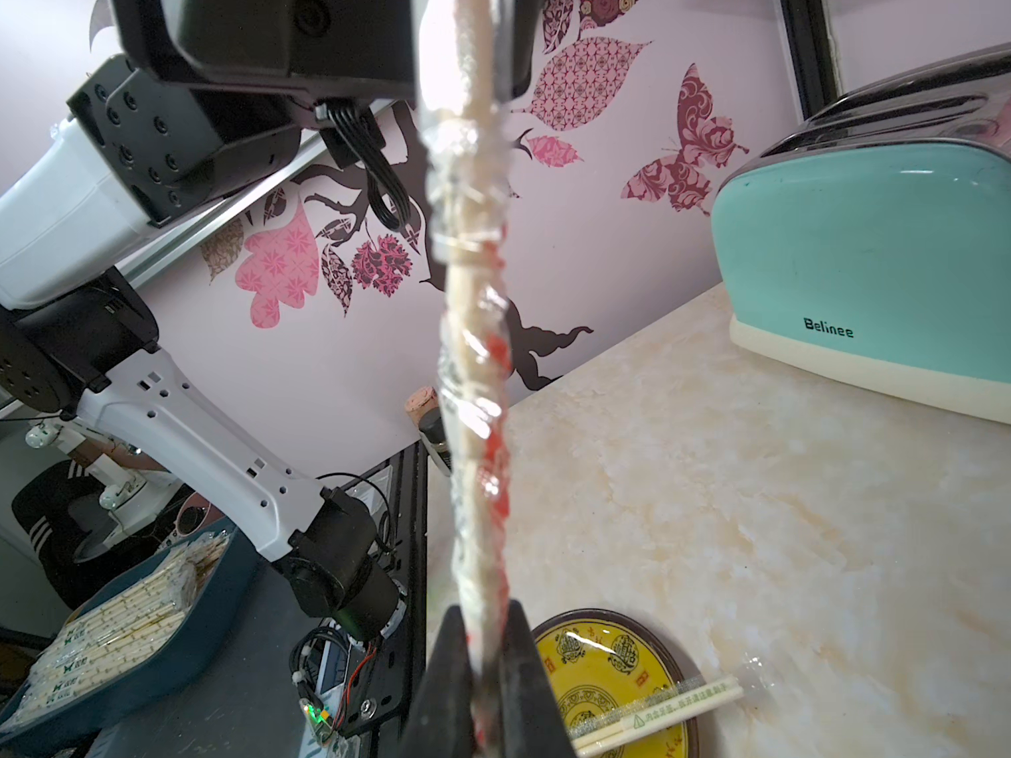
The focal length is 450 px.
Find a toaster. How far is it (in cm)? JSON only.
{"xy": [929, 231], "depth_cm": 28.4}
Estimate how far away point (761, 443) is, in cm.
41.3
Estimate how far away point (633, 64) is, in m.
0.591
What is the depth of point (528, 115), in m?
0.601
